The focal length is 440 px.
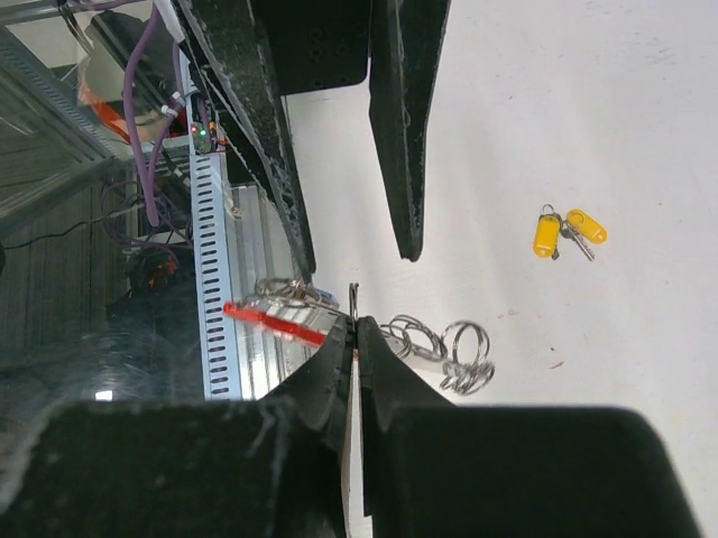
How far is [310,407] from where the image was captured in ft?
0.237

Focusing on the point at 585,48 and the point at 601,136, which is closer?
the point at 601,136

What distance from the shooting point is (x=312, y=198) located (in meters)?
0.505

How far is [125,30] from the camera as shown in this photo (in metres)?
0.698

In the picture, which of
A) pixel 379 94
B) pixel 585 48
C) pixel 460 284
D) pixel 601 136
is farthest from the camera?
pixel 585 48

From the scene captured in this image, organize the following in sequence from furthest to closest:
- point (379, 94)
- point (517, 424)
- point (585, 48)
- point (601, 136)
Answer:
point (585, 48), point (601, 136), point (379, 94), point (517, 424)

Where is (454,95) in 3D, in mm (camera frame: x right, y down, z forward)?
(116, -217, 536)

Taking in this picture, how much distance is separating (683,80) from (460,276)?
379mm

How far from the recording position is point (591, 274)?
1.525 feet

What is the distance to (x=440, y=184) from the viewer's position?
0.502 meters

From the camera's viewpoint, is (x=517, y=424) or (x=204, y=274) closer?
(x=517, y=424)

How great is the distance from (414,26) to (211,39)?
53mm

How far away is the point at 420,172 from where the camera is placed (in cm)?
13.1

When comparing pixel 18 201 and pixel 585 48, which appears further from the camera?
pixel 18 201

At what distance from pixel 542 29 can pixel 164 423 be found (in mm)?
666

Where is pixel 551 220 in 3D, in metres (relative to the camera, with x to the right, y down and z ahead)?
(0.210, -0.057, 0.479)

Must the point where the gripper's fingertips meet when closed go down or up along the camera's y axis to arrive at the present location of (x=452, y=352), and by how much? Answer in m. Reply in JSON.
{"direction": "down", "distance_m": 0.065}

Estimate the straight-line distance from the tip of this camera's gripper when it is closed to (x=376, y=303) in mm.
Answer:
318

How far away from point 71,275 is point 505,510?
0.931 m

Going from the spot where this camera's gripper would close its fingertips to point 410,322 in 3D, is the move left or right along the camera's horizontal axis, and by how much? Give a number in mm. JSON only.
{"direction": "right", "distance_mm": 53}

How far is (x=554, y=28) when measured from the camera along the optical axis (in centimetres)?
55.8

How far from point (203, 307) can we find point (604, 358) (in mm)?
423

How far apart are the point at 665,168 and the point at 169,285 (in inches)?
22.98

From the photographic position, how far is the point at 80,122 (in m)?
0.913

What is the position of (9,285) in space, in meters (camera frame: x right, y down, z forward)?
(-0.645, 0.024, 0.793)

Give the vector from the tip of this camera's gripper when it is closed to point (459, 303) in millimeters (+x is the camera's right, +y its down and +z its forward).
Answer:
(106, 15, 313)

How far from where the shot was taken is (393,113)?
0.126m
